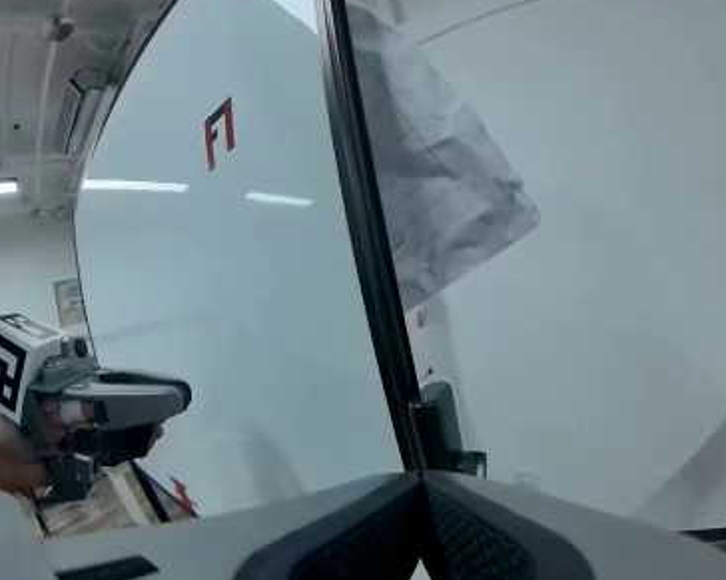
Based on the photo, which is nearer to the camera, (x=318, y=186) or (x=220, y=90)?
(x=318, y=186)

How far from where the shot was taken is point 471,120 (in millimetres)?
170

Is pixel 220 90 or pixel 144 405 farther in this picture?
pixel 220 90

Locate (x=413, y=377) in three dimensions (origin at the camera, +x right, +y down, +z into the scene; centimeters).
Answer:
(3.2, 5.6, 18.4)

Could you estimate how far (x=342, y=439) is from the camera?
226 millimetres

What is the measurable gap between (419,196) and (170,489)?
2.911 feet

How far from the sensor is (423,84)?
18.0 cm

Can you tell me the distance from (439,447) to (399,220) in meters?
0.151

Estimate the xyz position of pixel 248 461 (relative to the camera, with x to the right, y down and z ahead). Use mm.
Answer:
(-146, 201, 326)

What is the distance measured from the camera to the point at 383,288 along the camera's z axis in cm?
18.1

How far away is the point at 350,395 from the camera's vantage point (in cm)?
21.3

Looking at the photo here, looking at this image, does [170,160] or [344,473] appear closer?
[344,473]

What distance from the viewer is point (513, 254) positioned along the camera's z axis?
0.256m

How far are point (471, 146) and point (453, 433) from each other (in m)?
0.183

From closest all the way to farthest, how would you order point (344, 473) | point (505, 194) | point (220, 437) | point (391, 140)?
point (505, 194)
point (391, 140)
point (344, 473)
point (220, 437)

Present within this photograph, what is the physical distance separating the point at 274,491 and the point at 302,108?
0.381m

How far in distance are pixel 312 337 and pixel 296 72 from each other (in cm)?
20.2

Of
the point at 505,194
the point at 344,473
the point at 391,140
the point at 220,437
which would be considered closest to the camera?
the point at 505,194

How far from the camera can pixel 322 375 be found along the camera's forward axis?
0.746ft

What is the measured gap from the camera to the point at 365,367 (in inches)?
7.91

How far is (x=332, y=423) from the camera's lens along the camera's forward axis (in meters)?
0.230

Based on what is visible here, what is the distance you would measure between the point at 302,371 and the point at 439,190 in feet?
0.563

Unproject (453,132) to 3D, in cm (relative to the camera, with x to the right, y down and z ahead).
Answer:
(5.3, -10.0, 17.4)
